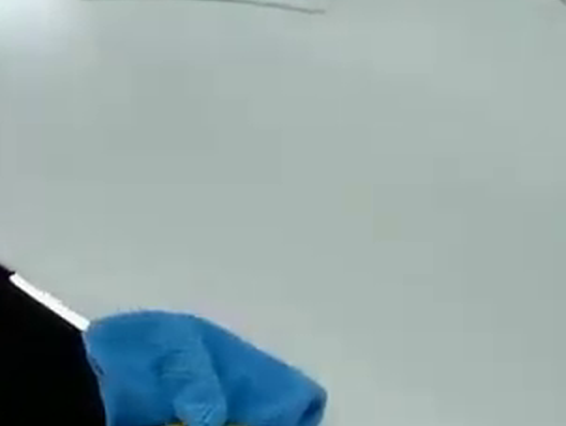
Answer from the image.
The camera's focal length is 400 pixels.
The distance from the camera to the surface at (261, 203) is 18.9 centimeters.
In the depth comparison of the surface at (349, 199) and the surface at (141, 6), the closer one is the surface at (349, 199).
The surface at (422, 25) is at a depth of 31.8 centimeters.
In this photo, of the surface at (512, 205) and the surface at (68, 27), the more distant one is the surface at (68, 27).
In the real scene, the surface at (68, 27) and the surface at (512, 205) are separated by 41.5 centimeters, point to point.
